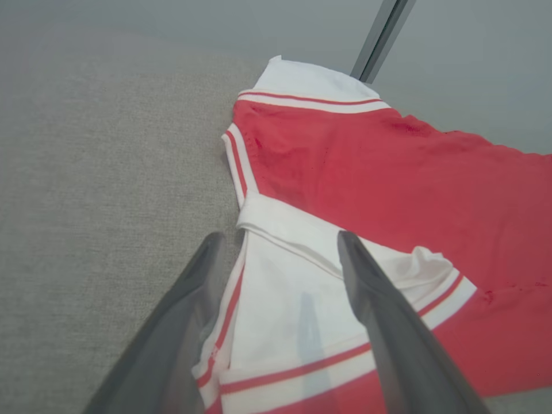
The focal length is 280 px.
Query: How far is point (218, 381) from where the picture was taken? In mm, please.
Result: Its depth is about 114 millimetres.
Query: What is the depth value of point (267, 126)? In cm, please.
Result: Point (267, 126) sits about 21.7 centimetres away.
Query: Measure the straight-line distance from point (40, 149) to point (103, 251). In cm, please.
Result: Roughly 8.7 centimetres in a straight line.
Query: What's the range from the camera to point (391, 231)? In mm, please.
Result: Close to 196 millimetres.
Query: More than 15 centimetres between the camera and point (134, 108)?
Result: yes
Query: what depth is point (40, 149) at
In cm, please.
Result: The camera is 17.4 centimetres from point (40, 149).
